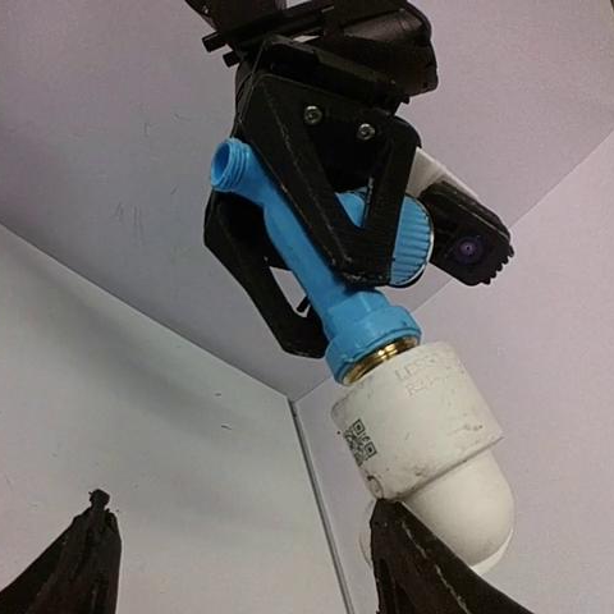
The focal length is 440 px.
- in my own camera frame should I move up or down so I'm pointing straight at the white fitting near x=415, y=421
- up
- I need to line up with the bright blue plastic faucet near x=361, y=322. How far sideways? [cm]
- right: 2.8cm
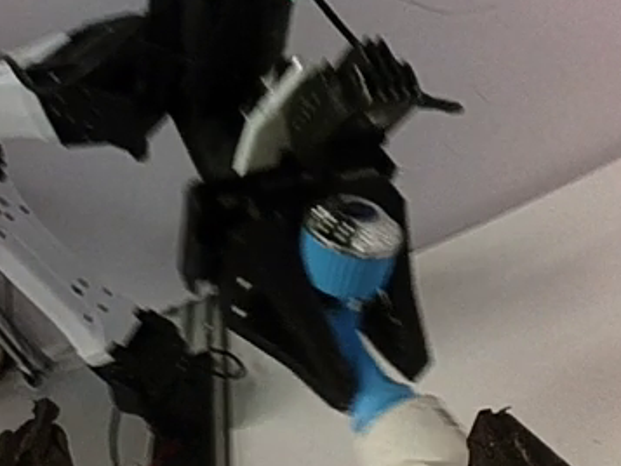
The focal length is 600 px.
- in my own camera frame should I move up or down so I'm pointing straight at the white fitting near x=411, y=451
- down
- I need to line up with the white fitting near x=411, y=451. How far sideways? [cm]
- right: 4.7cm
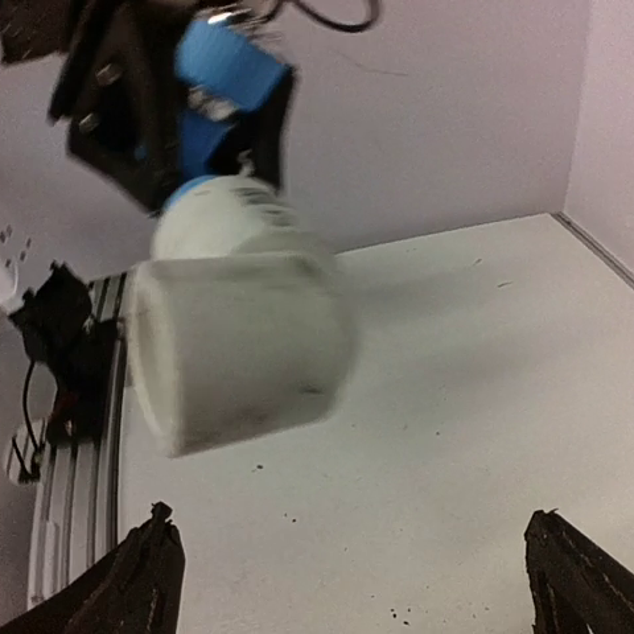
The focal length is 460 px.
- in my own camera frame should I move up or down so I'm pointing straight at the white fitting near x=242, y=333
- up
- I need to line up with the white fitting near x=242, y=333. How far sideways? [cm]
- left: 1.9cm
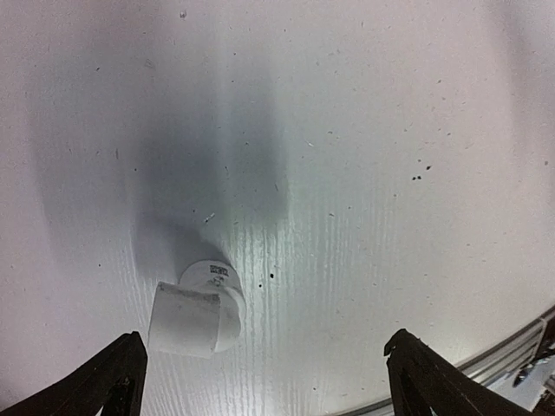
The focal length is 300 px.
- I need to line up with the white fitting near x=197, y=318. How far sideways? [cm]
- left: 3.2cm
